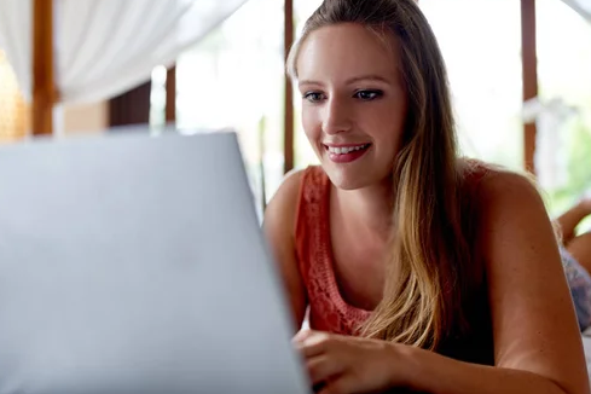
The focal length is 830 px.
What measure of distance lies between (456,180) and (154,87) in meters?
4.07

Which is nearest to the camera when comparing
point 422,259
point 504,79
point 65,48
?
point 422,259

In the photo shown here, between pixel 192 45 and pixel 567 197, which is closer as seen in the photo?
pixel 192 45

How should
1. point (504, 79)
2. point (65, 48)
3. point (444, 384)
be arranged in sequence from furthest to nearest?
point (504, 79)
point (65, 48)
point (444, 384)

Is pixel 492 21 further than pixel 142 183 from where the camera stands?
Yes

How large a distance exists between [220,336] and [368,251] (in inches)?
35.5

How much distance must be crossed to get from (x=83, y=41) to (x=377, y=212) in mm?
2494

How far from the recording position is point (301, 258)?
1.59 m

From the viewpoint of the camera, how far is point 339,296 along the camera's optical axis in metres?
1.50

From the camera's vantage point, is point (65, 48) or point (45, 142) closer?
point (45, 142)

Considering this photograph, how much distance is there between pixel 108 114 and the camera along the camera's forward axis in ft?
16.5

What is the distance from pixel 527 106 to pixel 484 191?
3792mm

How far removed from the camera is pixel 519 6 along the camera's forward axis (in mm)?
5440

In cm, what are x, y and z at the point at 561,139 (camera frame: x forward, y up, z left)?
(472, 33, -151)

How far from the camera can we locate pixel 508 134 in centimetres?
546

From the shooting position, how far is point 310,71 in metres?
1.35

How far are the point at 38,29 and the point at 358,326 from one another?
2652 millimetres

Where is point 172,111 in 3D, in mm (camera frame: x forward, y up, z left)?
(5210, 535, 775)

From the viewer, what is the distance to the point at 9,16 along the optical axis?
137 inches

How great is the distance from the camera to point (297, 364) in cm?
60

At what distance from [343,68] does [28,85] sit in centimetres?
252

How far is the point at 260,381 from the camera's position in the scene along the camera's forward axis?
63 centimetres

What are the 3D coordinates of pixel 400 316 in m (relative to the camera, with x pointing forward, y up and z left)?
(1.30, -0.19, -0.17)
